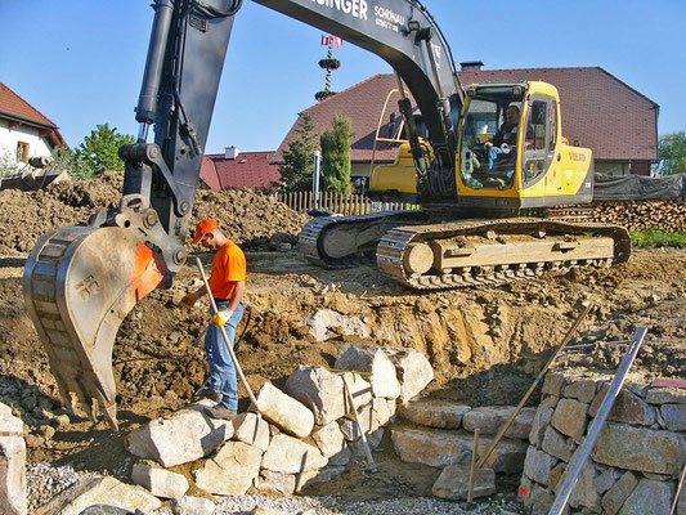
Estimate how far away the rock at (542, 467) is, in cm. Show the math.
Edge pixels: (526, 450), (556, 464)
Actual size ≈ 27.0 cm
Apparent size = √((556 − 526)² + (464 − 450)²) = 33 px
Focal length ≈ 650 px
Distance from the camera = focal length × actual size ÷ apparent size = 650 × 27.0 ÷ 33 = 531.8 cm
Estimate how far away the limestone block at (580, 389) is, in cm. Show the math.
Edge pixels: (563, 391), (596, 391)
Actual size ≈ 26.8 cm
Apparent size = 596 − 563 = 33 px
Distance from the camera = focal length × actual size ÷ apparent size = 650 × 26.8 ÷ 33 = 527.9 cm
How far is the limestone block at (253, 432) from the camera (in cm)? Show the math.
Edge pixels: (258, 414), (258, 449)
Actual size ≈ 28.7 cm
Apparent size = 449 − 414 = 35 px
Distance from the camera = focal length × actual size ÷ apparent size = 650 × 28.7 ÷ 35 = 533.0 cm
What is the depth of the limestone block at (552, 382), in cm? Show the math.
Edge pixels: (556, 372), (550, 395)
Actual size ≈ 20.9 cm
Apparent size = √((556 − 550)² + (395 − 372)²) = 24 px
Distance from the camera = focal length × actual size ÷ apparent size = 650 × 20.9 ÷ 24 = 566.0 cm
